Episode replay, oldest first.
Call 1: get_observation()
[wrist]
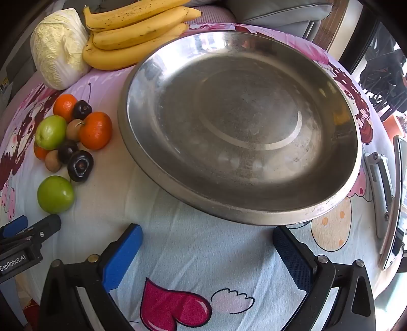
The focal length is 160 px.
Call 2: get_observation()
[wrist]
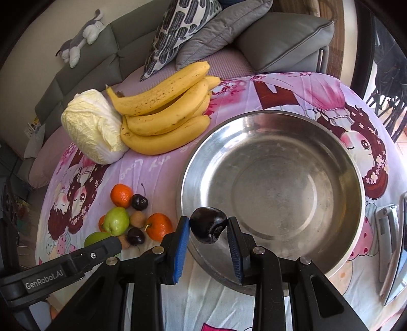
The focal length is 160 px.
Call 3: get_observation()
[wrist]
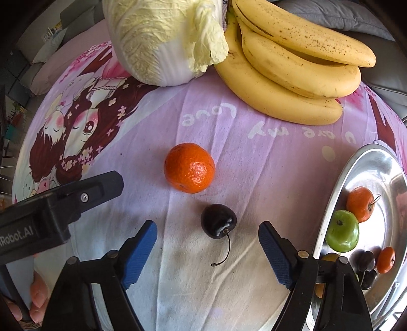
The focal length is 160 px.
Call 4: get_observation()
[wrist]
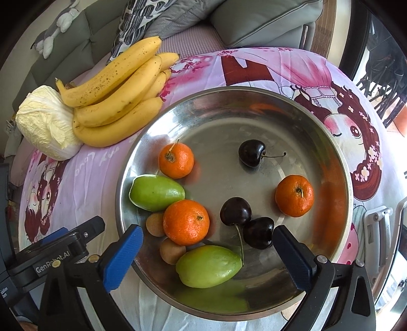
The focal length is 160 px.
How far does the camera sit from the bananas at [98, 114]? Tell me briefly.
Maybe 16.5 centimeters.
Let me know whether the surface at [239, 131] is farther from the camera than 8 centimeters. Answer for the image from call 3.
Yep
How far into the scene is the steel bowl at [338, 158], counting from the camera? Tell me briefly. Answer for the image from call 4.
I'd estimate 10.7 centimeters.
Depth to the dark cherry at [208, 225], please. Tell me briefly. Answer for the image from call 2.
Approximately 10.7 centimeters.
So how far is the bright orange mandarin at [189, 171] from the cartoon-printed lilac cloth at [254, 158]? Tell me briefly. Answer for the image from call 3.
Around 6.2 centimeters, point to point.
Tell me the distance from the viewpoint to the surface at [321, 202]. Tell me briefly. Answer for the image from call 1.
Its depth is about 7.7 centimeters.
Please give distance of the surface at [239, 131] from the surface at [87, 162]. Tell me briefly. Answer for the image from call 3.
About 18.1 centimeters, straight-line.
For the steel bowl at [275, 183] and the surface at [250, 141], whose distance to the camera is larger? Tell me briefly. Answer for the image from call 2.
The surface at [250, 141], it's more distant.
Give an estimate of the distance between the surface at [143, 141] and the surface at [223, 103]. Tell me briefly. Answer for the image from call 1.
approx 8.3 centimeters
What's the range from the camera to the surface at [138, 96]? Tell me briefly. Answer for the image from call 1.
The camera is 11.2 centimeters from the surface at [138, 96].
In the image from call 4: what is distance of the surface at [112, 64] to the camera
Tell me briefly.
It's about 13.6 centimeters away.
